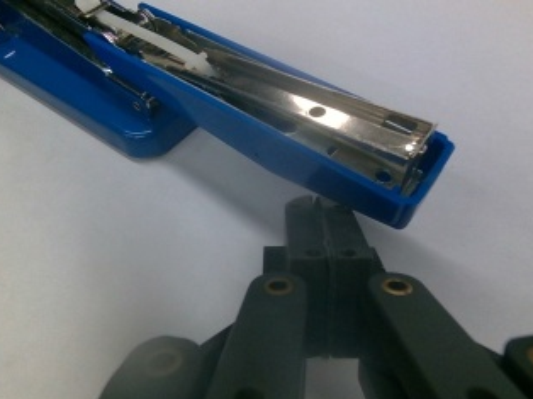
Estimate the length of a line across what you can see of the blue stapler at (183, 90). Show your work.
Real size ≈ 4.5 cm
Edges: (156, 156), (208, 30)
Apparent size = √((208 - 156)² + (156 - 30)²) = 136 px
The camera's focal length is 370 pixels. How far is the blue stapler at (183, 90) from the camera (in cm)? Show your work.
Distance = focal length × real size / apparent size = 370 × 4.5 / 136 = 12.2 cm
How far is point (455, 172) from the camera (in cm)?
13.1
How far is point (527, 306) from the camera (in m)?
0.106
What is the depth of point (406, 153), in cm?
8.3
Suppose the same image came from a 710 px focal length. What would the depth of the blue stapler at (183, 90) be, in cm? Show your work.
Distance = focal length × real size / apparent size = 710 × 4.5 / 136 = 23.5 cm
